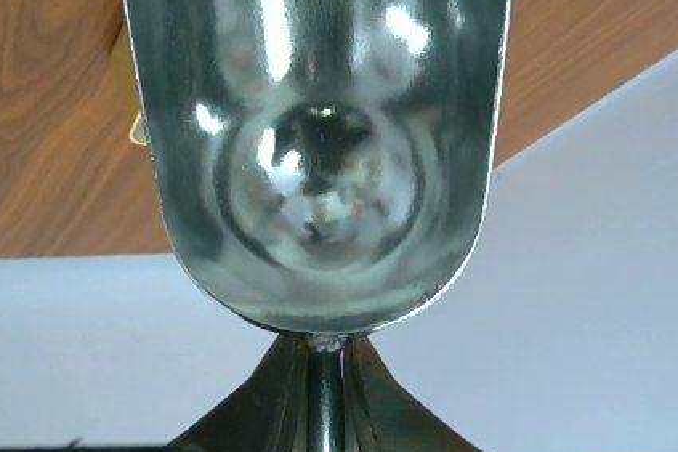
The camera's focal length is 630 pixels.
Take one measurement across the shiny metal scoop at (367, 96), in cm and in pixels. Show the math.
Actual size: about 5.7 cm
Opposite edges: (141, 96), (499, 96)
Size in the image = 499 - 141 = 358 px
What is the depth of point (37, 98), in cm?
35.8
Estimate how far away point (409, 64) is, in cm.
9.7
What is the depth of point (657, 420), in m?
0.615
